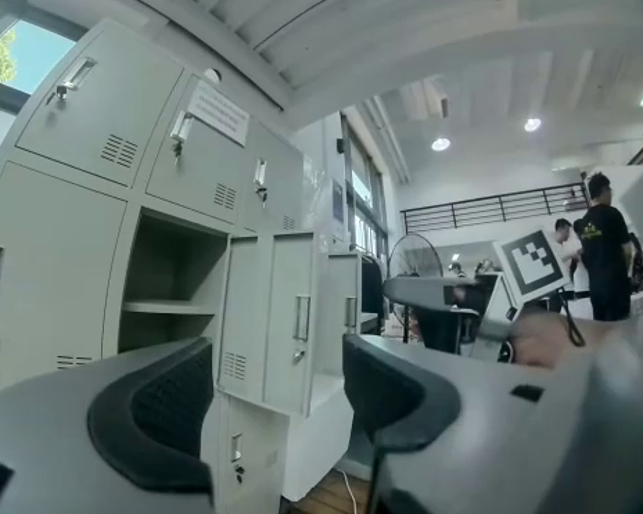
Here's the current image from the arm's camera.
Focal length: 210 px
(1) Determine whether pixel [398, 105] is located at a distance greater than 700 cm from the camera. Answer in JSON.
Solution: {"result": false}
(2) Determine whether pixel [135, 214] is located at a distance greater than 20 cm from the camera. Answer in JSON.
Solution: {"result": true}
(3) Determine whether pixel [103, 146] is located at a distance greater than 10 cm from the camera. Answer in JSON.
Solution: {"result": true}
